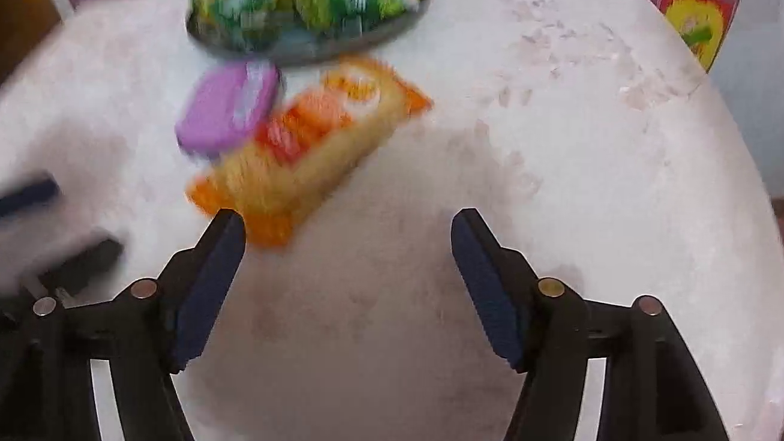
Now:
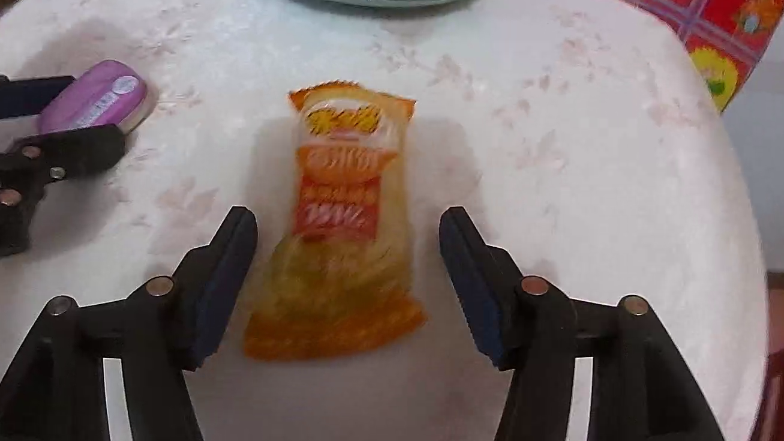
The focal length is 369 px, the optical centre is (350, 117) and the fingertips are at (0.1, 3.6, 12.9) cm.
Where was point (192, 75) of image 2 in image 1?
[144, 164]
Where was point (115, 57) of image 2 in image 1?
[77, 155]
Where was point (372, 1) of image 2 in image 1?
[309, 49]
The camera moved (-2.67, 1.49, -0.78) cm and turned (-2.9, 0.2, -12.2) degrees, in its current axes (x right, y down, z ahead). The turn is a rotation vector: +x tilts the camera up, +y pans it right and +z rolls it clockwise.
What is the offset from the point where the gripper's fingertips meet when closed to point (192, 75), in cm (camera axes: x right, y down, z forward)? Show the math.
Match in image 1: (144, 164)
Lens distortion: too large to triangulate
Depth ~ 17.5 cm
Right of the camera ~ -8.1 cm
Down from the camera ~ -2.1 cm
From the fingertips = (right, down, depth) - fingertips = (-8.1, -2.1, 17.5) - (0.1, 3.6, 12.9) = (-8.2, -5.7, 4.6) cm
Is that point where the fingertips would close? no
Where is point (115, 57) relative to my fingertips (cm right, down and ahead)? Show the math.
Match in image 1: (77, 155)
Lens distortion: too large to triangulate
Depth ~ 18.5 cm
Right of the camera ~ -14.0 cm
Down from the camera ~ -3.5 cm
From the fingertips = (right, down, depth) - fingertips = (-14.0, -3.5, 18.5) - (0.1, 3.6, 12.9) = (-14.1, -7.1, 5.6) cm
Is that point where the fingertips would close? no
